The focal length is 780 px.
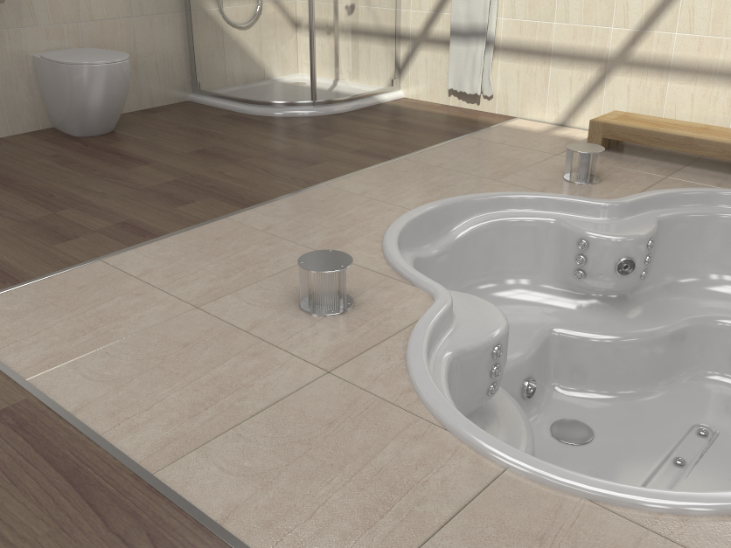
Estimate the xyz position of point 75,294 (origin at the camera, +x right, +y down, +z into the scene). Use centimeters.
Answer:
(-82, 6, 220)

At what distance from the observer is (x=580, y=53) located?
12.5 ft

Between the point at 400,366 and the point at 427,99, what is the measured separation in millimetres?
2943

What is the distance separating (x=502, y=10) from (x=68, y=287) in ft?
9.01

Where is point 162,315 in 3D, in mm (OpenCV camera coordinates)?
(-547, 110, 2085)

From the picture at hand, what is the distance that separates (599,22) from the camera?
3682mm

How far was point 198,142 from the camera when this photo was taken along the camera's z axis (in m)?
3.68

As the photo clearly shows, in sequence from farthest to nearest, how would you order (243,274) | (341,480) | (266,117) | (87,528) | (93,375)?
(266,117), (243,274), (93,375), (341,480), (87,528)

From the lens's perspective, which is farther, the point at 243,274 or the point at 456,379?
the point at 243,274

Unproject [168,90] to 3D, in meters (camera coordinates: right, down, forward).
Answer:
(-1.13, -1.05, 4.42)

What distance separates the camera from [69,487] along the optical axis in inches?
57.4

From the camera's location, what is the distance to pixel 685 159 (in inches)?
134

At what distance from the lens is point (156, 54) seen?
14.1ft

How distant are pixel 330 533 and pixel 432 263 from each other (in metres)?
1.56

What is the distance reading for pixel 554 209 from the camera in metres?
2.92

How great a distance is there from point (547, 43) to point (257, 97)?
5.10 ft

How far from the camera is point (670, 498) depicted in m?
1.40

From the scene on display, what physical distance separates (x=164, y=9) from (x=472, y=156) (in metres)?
2.01

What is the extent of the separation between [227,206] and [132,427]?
4.48 ft

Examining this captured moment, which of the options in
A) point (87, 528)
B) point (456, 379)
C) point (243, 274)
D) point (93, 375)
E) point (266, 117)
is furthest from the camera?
point (266, 117)

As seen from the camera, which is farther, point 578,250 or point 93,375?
point 578,250

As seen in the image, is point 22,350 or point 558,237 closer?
point 22,350

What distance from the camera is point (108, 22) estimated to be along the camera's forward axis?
159 inches
